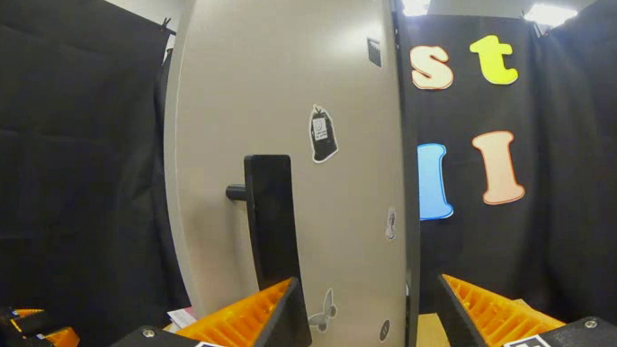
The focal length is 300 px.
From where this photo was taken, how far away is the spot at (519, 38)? Roughly 818 mm.
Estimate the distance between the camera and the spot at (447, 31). Roughly 921 mm.
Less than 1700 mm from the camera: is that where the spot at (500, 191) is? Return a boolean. True
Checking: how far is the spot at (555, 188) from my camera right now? Roughly 690 mm.
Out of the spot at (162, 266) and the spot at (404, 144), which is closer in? The spot at (404, 144).
